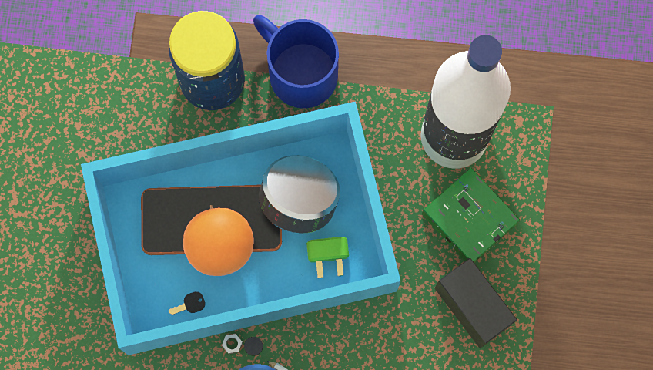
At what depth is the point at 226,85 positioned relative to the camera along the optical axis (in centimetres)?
146.6

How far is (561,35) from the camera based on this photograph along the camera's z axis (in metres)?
2.220

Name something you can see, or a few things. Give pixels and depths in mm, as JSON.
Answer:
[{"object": "coin", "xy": [253, 346], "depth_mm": 1478}, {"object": "charger", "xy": [328, 253], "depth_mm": 1483}]

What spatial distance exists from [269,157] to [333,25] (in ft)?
2.425

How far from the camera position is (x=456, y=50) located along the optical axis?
155.6cm

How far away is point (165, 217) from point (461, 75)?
0.391m

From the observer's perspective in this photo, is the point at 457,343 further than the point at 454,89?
Yes

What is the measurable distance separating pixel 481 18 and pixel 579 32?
16.1 cm

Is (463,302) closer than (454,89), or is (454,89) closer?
(454,89)

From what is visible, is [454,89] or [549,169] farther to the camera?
[549,169]

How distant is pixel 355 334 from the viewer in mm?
1483

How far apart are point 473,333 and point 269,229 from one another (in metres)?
0.249

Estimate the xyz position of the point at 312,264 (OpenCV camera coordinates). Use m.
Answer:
(-0.016, 0.087, 1.497)

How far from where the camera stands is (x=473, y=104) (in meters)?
1.318

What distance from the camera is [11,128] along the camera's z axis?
1533 millimetres

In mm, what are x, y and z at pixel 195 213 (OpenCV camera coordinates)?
(-144, 31, 1501)

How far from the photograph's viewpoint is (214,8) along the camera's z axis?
7.310 feet

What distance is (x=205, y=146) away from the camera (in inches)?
57.24
